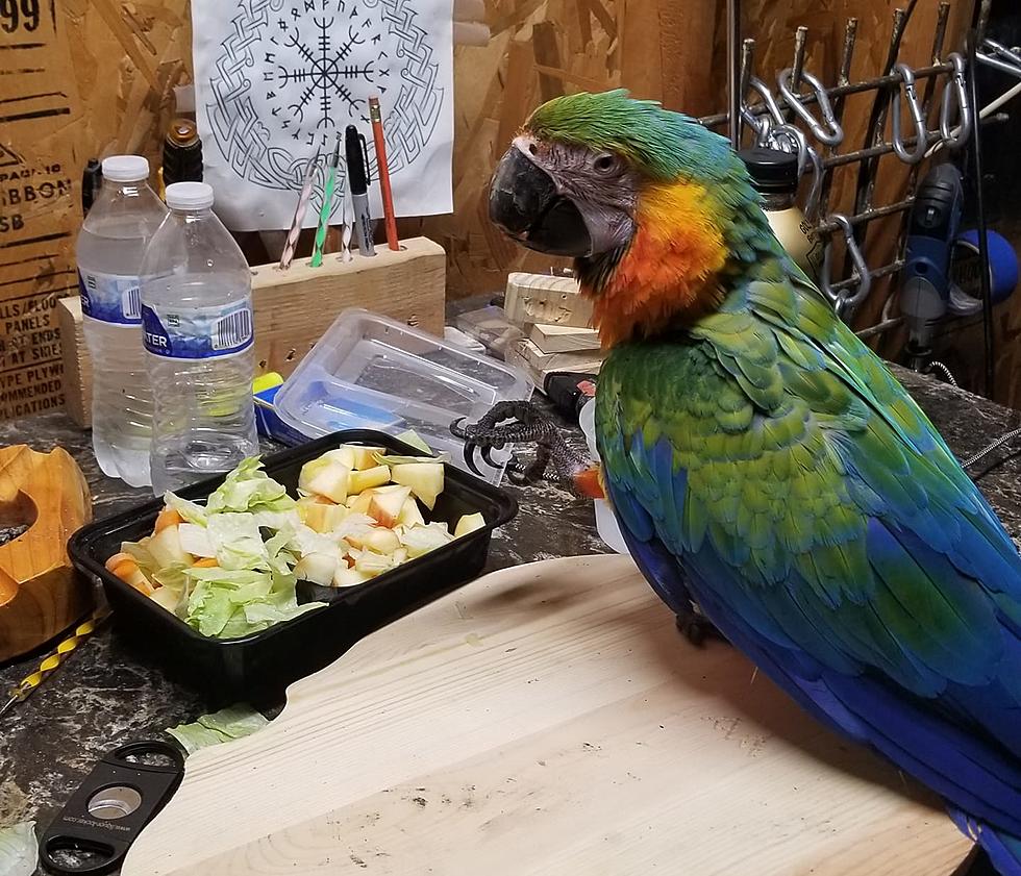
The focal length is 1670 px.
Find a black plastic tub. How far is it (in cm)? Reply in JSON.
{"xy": [308, 630], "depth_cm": 80.9}
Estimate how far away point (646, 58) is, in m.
1.267
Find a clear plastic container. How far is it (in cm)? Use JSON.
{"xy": [120, 315], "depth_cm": 96.6}
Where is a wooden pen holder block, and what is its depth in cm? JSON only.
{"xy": [301, 306], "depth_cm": 107.3}
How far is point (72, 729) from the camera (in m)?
0.795
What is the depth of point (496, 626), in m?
0.847
